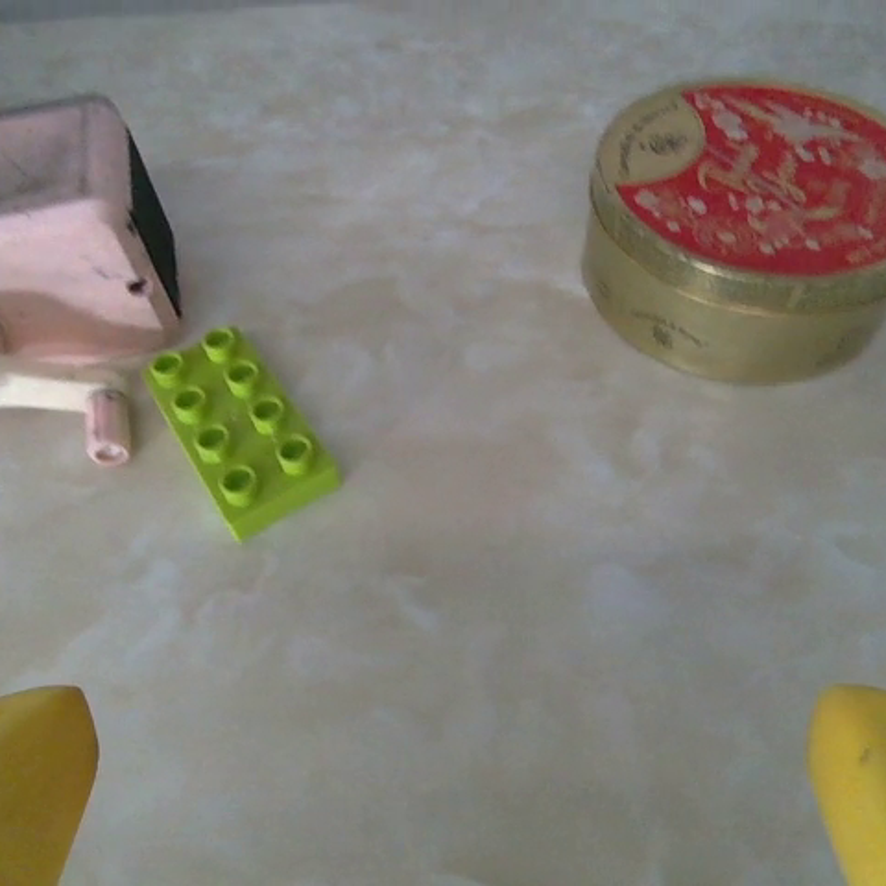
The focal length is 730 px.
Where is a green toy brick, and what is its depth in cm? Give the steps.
Location: (242, 431)
Opposite edges: (187, 458), (287, 399)
Size in pixels = sqrt((287 - 187)^2 + (458 - 399)^2) = 116 px
Actual size: about 3.1 cm
Distance from the camera = focal length * actual size / size in pixels = 730 * 3.1 / 116 = 19.5 cm
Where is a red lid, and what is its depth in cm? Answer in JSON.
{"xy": [759, 226], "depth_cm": 19.3}
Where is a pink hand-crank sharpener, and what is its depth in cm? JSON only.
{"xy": [15, 240], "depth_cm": 18.0}
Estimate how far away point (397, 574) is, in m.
0.182
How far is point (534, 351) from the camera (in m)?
0.223
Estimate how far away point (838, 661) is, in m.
0.166
